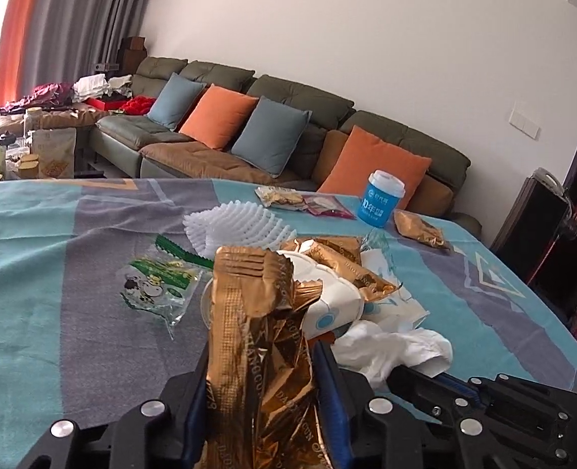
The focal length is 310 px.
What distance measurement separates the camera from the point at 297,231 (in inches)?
14.14

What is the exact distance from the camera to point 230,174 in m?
1.398

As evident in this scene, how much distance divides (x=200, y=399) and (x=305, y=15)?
2.396 m

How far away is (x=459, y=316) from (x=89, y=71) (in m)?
3.992

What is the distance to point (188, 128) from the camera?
1886 mm

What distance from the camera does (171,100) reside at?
200.6 cm

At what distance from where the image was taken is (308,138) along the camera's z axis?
162.6 centimetres

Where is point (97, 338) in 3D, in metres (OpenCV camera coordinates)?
(-0.113, 0.059, 0.152)

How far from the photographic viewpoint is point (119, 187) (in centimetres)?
31.8

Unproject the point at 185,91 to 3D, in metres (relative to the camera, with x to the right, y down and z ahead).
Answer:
(-0.711, -1.051, 1.984)

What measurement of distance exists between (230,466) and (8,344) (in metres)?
0.153

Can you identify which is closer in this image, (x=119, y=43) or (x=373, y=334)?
(x=373, y=334)

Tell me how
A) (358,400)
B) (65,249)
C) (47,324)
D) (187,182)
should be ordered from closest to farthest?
(358,400) → (47,324) → (65,249) → (187,182)

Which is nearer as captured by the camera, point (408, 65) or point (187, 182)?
point (187, 182)

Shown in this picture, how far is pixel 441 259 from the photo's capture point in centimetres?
44.2

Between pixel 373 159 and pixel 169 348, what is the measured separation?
1339mm

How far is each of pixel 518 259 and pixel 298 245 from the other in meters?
1.516

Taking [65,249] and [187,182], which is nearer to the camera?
[65,249]

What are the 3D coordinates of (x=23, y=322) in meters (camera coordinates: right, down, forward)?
(-0.164, 0.049, 0.134)

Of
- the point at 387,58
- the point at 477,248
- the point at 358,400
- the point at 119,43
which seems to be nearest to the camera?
the point at 358,400

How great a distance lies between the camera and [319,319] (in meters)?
0.157

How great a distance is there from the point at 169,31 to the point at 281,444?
362.7 cm

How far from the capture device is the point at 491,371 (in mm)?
241
